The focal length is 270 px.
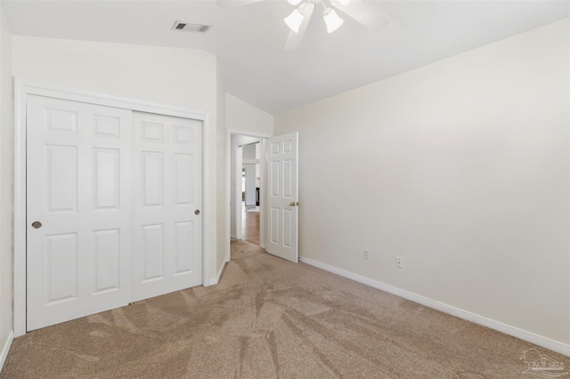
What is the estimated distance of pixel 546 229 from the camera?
2109 millimetres

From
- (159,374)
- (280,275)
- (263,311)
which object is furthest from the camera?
(280,275)

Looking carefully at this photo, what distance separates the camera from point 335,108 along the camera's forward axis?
3.74 metres

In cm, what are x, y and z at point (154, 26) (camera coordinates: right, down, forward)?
(-118, -148, 244)

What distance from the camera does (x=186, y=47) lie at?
2969 mm

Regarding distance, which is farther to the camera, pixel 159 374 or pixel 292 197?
pixel 292 197

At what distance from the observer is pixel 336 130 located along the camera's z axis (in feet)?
12.3

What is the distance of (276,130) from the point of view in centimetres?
472

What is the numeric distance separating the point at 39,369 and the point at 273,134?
13.0 ft

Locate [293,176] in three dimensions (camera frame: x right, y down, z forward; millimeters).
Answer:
(133, -204, 4242)

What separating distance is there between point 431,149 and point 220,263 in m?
2.97

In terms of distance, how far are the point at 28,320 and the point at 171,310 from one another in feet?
3.67

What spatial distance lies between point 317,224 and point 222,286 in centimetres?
161

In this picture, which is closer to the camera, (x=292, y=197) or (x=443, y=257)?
(x=443, y=257)

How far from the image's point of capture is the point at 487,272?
2.41 meters

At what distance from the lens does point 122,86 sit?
2.67 m

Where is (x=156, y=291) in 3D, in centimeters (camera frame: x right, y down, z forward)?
(-143, 113, 298)

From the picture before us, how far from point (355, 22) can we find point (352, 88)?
1244 mm

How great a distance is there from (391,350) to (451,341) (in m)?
0.56

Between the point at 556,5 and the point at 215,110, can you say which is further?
the point at 215,110

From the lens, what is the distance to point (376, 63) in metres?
2.86

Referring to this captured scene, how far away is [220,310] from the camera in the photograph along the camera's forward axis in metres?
2.64

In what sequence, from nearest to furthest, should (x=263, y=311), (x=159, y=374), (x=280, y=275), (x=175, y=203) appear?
(x=159, y=374), (x=263, y=311), (x=175, y=203), (x=280, y=275)
